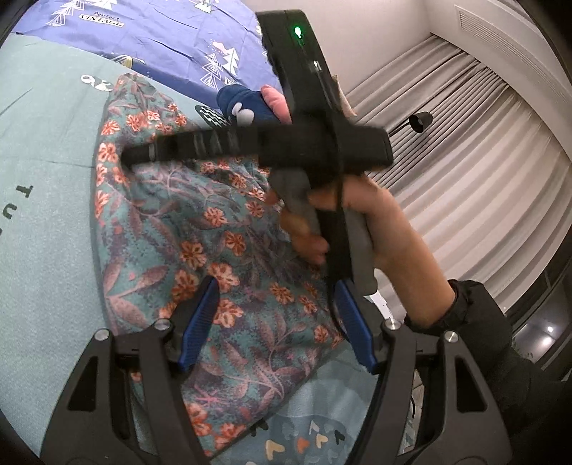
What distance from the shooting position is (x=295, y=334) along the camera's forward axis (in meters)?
0.131

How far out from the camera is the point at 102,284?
7.2 centimetres

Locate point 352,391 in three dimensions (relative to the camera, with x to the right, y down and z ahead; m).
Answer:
(0.068, 0.150, 0.147)

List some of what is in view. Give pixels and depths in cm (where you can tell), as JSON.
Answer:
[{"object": "floral garment", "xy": [214, 250]}, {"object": "purple quilt", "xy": [171, 39]}, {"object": "dark blue plush toy", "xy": [247, 104], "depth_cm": 35.6}]

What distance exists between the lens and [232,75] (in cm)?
68.8

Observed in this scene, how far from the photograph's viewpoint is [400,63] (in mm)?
1236

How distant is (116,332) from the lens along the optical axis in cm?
6.5

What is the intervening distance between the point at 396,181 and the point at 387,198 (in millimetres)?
1353

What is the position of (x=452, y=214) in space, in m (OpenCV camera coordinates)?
(1.112, -0.067, 1.057)

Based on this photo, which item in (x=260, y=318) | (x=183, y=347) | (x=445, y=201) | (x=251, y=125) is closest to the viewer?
(x=183, y=347)

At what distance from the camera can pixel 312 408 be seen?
109mm

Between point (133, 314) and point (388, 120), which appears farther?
point (388, 120)

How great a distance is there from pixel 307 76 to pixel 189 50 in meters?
0.680

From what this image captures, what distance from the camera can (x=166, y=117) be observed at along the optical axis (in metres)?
0.187

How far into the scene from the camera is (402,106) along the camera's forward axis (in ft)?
4.069

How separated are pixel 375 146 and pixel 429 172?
143.8 cm

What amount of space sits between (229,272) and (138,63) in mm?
528

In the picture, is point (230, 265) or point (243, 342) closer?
point (243, 342)
